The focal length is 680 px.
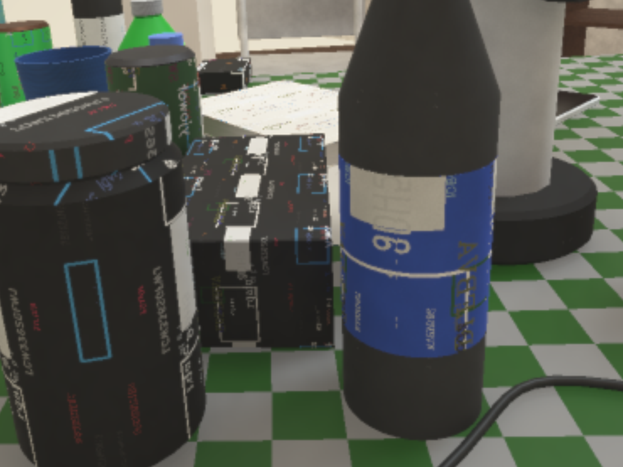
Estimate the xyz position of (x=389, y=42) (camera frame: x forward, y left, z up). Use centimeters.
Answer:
(23.9, -2.7, 6.7)

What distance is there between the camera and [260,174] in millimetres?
410

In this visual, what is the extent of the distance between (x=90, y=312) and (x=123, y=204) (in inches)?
1.61

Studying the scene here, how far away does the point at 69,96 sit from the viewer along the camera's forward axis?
27.2cm

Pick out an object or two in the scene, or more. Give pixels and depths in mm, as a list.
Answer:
- box (224,75): 855 mm

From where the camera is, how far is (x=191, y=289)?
0.274 meters

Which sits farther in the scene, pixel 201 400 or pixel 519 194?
pixel 519 194

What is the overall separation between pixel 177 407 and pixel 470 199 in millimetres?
139

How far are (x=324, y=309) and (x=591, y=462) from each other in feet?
0.412

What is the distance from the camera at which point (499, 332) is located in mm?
367

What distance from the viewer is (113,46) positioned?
30.14 inches

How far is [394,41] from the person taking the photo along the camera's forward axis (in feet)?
0.781

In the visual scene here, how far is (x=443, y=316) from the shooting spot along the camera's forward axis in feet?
0.895

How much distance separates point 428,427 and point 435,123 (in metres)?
0.128

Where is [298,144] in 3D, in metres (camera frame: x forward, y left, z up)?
(0.462, 0.008, 0.060)

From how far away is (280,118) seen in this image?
66.3 cm
